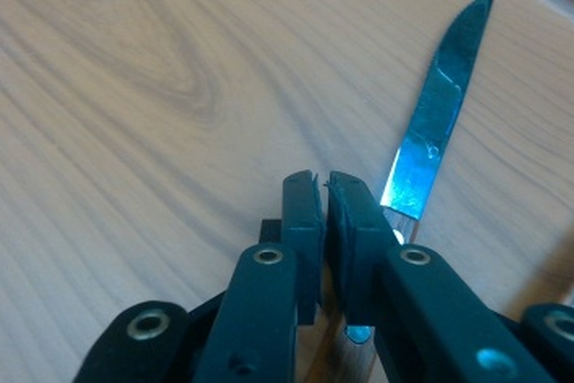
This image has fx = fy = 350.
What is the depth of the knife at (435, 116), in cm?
12.8
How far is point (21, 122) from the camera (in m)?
0.122
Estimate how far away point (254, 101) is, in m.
0.127
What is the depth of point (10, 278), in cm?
10.4
